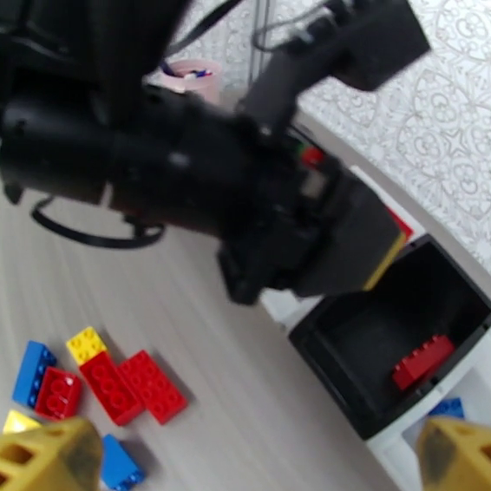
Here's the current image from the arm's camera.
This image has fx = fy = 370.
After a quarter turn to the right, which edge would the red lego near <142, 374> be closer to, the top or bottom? top
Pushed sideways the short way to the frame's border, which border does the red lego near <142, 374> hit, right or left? left
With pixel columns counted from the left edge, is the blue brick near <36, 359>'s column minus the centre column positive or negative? negative
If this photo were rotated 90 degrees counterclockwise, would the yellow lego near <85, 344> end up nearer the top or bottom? bottom
